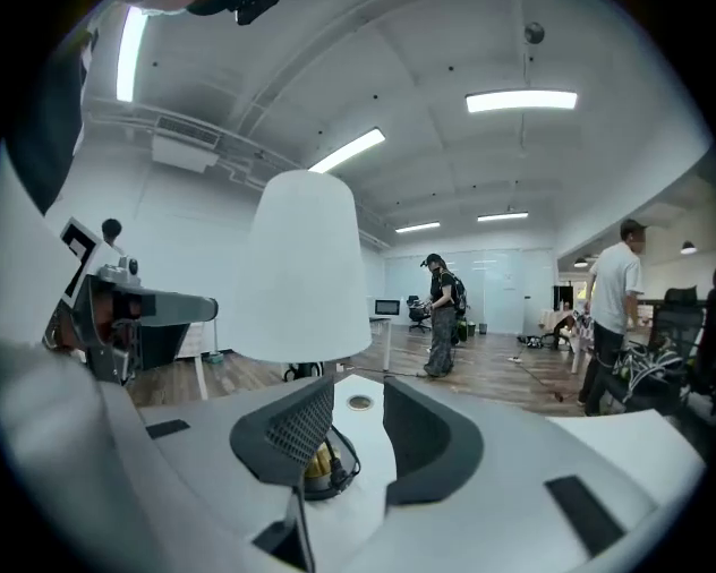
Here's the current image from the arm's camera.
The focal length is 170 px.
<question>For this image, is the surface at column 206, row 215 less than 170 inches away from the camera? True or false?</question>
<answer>true</answer>
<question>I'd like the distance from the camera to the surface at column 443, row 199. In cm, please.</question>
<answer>roughly 384 centimetres</answer>
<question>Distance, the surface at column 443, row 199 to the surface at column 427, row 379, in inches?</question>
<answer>roughly 162 inches</answer>
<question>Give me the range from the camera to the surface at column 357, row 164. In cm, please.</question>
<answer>roughly 295 centimetres</answer>
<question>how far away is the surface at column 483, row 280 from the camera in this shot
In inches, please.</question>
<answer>roughly 160 inches</answer>
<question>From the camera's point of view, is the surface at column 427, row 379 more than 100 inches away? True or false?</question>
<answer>false</answer>
